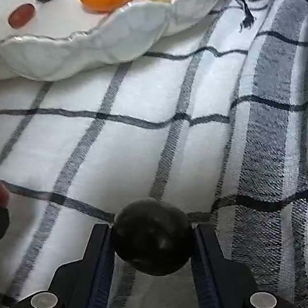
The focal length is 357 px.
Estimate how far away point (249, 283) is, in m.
0.09
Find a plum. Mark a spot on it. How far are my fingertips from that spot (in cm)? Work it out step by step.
Where the fingertips would meet: at (155, 235), depth: about 12.9 cm
Plum: at (151, 244), depth: about 10.8 cm
Ahead = object depth - fingertip depth = 10.8 - 12.9 = -2.1 cm
Right of the fingertips: about -0.1 cm
Down from the fingertips: about -0.3 cm
Distance = sqrt(ahead^2 + right^2 + down^2) = sqrt((-2.1)^2 + (-0.1)^2 + (-0.3)^2) = 2.1 cm
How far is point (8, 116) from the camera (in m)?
0.24
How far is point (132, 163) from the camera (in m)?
0.20
